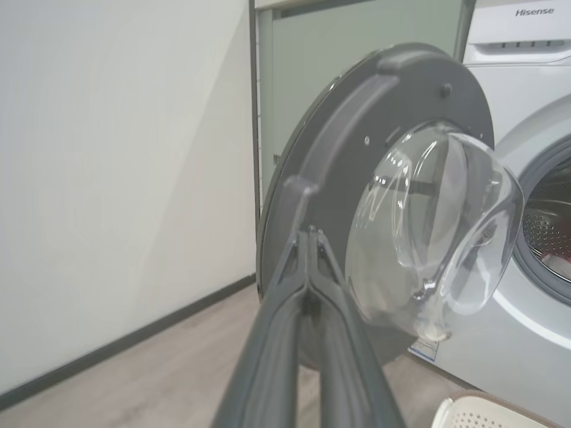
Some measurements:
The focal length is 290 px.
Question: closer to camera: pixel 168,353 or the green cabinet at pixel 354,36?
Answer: the green cabinet at pixel 354,36

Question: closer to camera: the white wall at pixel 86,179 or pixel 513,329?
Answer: pixel 513,329

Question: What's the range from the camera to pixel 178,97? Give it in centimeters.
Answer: approx. 77.3 cm

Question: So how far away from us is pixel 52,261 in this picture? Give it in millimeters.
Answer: approx. 709 mm

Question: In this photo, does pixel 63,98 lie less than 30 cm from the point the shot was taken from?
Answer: no

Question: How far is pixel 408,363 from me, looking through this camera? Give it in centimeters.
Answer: approx. 75.2 cm

